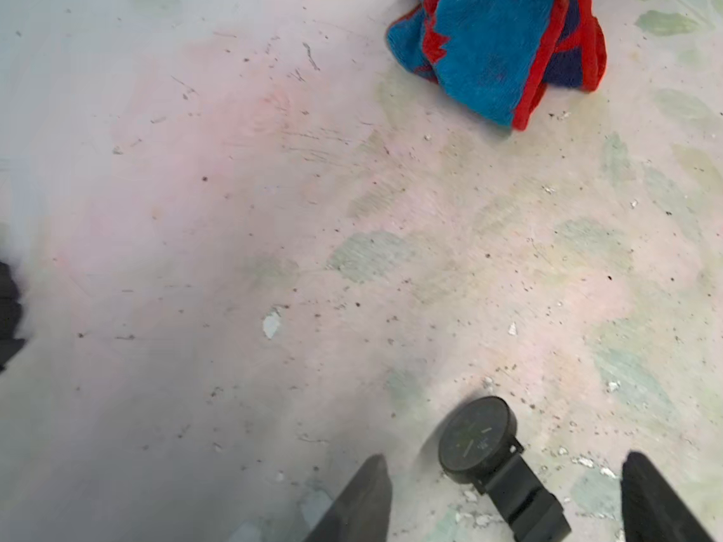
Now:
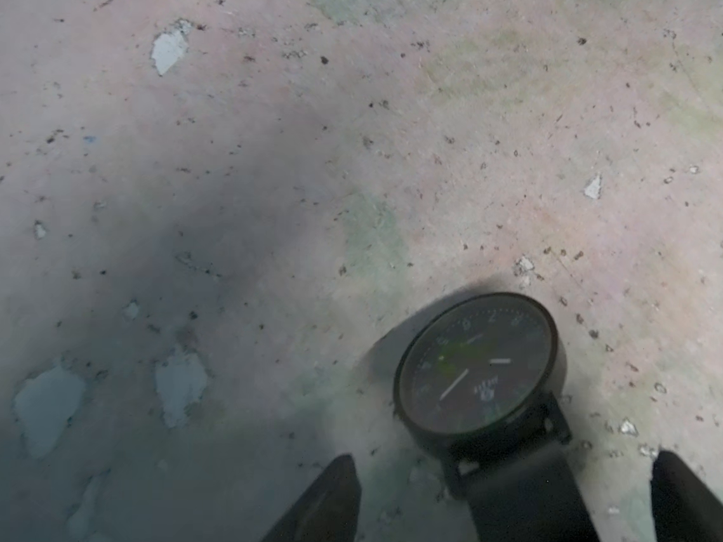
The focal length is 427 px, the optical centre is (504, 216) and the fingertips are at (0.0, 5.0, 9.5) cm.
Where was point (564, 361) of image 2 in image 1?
[516, 420]
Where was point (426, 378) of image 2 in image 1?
[454, 452]
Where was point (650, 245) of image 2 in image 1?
[548, 350]
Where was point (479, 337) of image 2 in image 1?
[474, 424]
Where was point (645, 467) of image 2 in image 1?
[578, 470]
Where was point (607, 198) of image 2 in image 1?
[521, 332]
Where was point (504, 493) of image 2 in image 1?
[501, 482]
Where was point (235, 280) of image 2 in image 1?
[335, 440]
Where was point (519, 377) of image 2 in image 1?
[496, 433]
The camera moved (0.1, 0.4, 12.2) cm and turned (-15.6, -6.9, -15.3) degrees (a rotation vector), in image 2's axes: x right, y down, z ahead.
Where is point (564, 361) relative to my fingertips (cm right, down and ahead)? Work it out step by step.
In image 1: (516, 420)
Lens distortion: small, but non-square pixels can throw off triangulation
Estimated depth ≈ 9.6 cm
Right of the camera ≈ 1.4 cm
Down from the camera ≈ 3.1 cm
Offset = (right, down, depth) - fingertips = (1.4, 3.1, 9.6) - (0.0, 5.0, 9.5) = (1.4, -1.9, 0.1) cm
If I closed now, would that point be between the fingertips? maybe
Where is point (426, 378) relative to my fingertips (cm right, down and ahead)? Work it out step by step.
In image 1: (454, 452)
Lens distortion: small, but non-square pixels can throw off triangulation
Estimated depth ≈ 9.4 cm
Right of the camera ≈ -1.7 cm
Down from the camera ≈ 3.3 cm
Offset = (right, down, depth) - fingertips = (-1.7, 3.3, 9.4) - (0.0, 5.0, 9.5) = (-1.7, -1.7, -0.1) cm
If I closed now, would that point be between the fingertips? maybe
